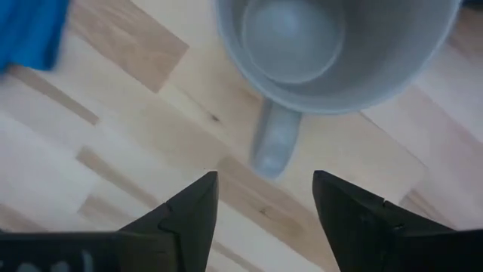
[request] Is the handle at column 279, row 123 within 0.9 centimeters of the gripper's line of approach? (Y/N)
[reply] N.
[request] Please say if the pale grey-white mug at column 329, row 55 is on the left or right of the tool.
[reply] The pale grey-white mug at column 329, row 55? right.
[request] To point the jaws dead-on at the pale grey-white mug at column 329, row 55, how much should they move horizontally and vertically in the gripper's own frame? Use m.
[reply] You'd move 0.058 meters right and 0.049 meters up.
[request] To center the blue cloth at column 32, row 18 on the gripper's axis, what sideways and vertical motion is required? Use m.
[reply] It's 0.165 meters left and 0.075 meters up.
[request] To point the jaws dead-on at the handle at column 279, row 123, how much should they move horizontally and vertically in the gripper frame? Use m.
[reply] Go 0.007 meters right and 0.022 meters up.
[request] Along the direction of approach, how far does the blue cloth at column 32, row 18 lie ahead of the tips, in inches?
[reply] Approx. 4.0 inches.
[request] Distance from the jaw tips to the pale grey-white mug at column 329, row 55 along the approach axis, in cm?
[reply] 10.7 centimeters in the pointing direction.
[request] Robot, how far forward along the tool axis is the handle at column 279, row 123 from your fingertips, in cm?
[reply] Roughly 1.3 centimeters ahead of the tips.
